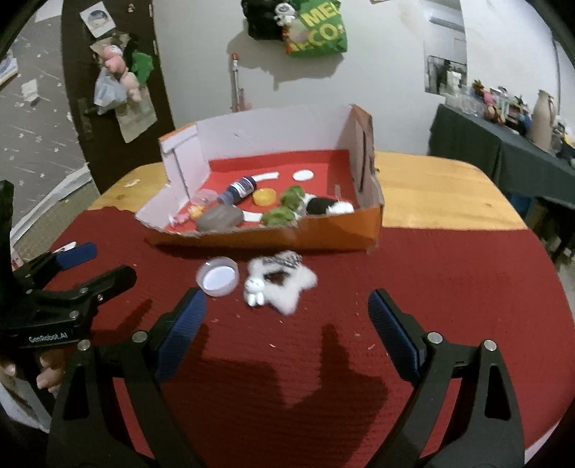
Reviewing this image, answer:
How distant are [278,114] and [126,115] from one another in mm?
1272

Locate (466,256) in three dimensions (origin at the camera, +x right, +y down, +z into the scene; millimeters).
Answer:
(194, 29, 180)

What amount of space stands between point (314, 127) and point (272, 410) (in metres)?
0.363

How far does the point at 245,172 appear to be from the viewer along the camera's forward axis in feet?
1.255

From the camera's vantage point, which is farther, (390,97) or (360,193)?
(390,97)

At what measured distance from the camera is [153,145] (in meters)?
1.298

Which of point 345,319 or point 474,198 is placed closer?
point 345,319

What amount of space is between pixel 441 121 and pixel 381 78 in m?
0.414

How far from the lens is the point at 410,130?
3.579 feet

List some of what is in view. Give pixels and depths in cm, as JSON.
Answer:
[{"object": "bench", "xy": [449, 194], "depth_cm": 27.7}, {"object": "white lid", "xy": [217, 276], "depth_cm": 20.4}, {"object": "cardboard box", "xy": [323, 230], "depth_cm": 18.5}]

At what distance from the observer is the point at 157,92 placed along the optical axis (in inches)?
46.52

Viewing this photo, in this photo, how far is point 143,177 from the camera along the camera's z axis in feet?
1.652

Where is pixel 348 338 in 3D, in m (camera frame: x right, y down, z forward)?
(0.046, 0.080, 0.146)

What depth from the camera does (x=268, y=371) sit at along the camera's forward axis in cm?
13.4

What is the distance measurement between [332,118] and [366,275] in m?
0.251

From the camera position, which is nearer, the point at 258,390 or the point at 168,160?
the point at 258,390

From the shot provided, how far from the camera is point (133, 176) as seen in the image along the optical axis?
0.533 m

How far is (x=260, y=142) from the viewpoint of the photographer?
361mm
